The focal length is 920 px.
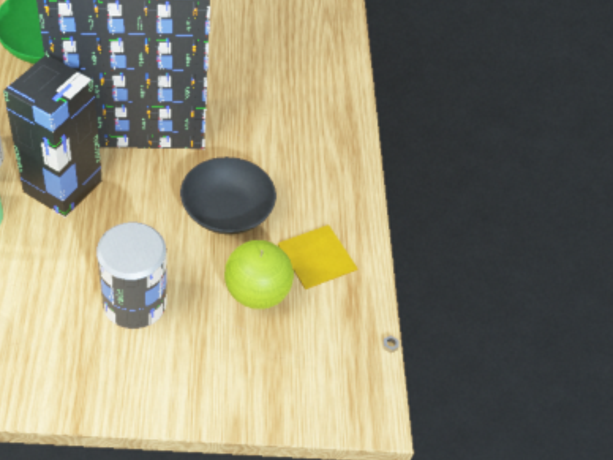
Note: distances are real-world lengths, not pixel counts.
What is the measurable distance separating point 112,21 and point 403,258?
3.947 ft

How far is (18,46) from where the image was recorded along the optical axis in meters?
1.274

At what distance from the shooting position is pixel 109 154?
3.893 ft

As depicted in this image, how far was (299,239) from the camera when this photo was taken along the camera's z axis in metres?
1.135

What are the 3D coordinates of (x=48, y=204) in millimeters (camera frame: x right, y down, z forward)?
(-319, -31, 1118)

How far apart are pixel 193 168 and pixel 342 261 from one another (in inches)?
8.51

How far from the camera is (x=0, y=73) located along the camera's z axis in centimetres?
125.2

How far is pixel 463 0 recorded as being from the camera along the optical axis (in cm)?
266.8

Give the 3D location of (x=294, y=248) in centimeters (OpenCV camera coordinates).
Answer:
(-1.5, 2.2, 112.6)

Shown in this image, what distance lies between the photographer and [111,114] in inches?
44.96

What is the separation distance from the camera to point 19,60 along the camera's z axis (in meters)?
1.271

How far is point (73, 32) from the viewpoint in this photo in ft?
3.375

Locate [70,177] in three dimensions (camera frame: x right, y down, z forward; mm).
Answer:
(-280, -62, 1078)

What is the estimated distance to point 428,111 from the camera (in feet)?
7.834
